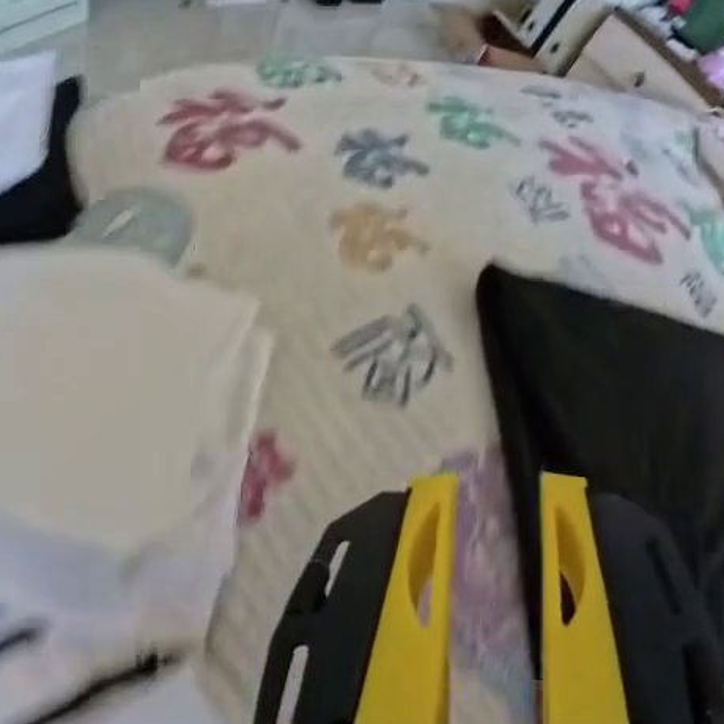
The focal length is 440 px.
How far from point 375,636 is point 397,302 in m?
0.26

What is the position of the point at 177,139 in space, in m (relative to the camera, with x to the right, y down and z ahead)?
(-0.167, -0.193, 0.357)

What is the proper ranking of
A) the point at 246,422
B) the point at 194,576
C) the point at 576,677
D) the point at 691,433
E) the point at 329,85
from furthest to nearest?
the point at 329,85, the point at 691,433, the point at 246,422, the point at 194,576, the point at 576,677

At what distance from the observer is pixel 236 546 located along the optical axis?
0.731 ft

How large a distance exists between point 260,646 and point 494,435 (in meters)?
0.19

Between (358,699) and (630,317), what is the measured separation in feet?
1.29

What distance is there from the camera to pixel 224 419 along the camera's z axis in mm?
234

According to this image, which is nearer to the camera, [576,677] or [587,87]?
[576,677]

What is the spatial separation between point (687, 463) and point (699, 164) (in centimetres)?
73.1

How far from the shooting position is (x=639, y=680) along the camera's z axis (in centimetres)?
4.7

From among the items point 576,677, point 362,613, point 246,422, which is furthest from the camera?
point 246,422

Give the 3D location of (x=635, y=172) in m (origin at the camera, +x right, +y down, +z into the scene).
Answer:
(0.367, -0.300, 0.539)

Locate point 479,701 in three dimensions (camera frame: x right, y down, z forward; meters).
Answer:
(0.056, 0.191, 0.194)

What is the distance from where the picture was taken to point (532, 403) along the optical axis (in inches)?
10.92

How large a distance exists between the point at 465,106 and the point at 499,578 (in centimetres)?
51.1

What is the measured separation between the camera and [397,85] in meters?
0.48

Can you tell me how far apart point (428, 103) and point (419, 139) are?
9.1 centimetres

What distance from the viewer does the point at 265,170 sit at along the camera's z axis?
355mm

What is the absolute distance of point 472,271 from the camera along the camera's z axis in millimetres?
340

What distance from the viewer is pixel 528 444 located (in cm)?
26.6

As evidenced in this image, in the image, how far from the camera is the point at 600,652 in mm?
54

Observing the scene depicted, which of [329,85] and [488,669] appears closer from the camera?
[488,669]

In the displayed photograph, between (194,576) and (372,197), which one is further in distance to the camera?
(372,197)
